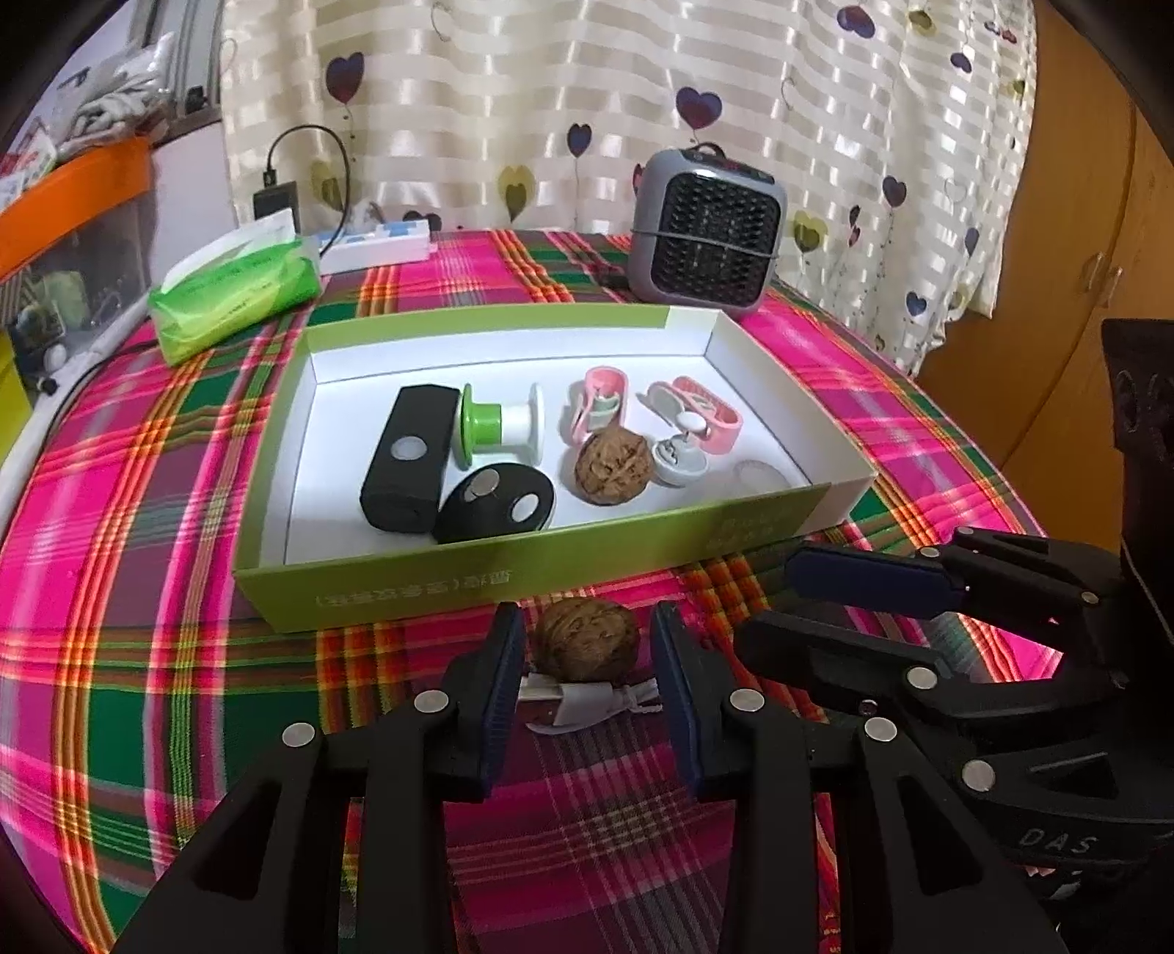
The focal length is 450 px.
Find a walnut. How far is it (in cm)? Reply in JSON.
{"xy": [588, 637], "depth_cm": 11.2}
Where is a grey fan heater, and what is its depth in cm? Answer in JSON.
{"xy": [711, 216], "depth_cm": 27.7}
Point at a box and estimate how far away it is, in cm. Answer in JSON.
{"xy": [312, 564], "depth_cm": 10.1}
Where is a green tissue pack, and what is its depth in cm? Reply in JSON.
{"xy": [230, 296], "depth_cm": 22.2}
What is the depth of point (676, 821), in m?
0.103
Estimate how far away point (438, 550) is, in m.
0.112
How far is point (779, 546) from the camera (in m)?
0.180
